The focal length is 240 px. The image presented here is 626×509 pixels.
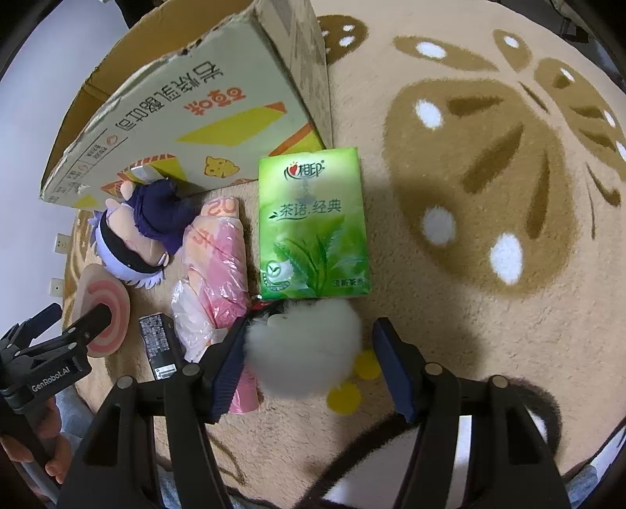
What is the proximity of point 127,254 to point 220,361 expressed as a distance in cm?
12.2

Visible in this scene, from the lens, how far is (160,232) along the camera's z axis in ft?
0.454

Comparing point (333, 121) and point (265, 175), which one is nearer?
point (265, 175)

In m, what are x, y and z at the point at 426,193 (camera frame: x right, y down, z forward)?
(0.064, -0.037, 0.121)

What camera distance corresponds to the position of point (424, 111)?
12.4cm

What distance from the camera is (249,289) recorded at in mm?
143

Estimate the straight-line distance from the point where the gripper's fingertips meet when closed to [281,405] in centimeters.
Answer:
5.8

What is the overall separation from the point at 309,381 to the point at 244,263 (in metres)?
0.076

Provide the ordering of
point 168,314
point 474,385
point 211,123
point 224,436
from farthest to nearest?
point 168,314
point 224,436
point 211,123
point 474,385

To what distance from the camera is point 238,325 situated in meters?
0.104

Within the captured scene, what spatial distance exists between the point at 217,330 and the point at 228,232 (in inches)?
2.20

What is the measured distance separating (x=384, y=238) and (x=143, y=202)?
0.154m

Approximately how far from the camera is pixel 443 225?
11.7cm

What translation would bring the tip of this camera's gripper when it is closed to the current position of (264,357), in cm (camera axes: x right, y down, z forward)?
(-2.2, 0.6, -3.2)

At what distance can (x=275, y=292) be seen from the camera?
110 millimetres

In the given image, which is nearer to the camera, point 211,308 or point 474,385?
point 474,385

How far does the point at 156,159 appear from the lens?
105 mm

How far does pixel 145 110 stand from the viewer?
6.4 centimetres

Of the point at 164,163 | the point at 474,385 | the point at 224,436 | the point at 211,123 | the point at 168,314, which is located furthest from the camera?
the point at 168,314

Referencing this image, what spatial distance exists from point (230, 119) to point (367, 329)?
12.1cm

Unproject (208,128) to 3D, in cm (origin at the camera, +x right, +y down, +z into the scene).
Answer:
(-4.6, -5.8, 8.8)

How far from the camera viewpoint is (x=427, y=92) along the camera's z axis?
0.407 feet

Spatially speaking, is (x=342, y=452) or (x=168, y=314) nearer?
(x=342, y=452)

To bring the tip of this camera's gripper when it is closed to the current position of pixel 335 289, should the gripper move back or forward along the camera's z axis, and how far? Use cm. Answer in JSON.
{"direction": "back", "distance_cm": 2.3}

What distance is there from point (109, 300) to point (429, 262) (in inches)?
9.35

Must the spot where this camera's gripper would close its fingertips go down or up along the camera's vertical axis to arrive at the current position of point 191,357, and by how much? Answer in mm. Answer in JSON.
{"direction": "down", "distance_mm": 21}

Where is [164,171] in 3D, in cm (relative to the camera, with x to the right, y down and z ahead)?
(-9.1, -5.4, 12.1)
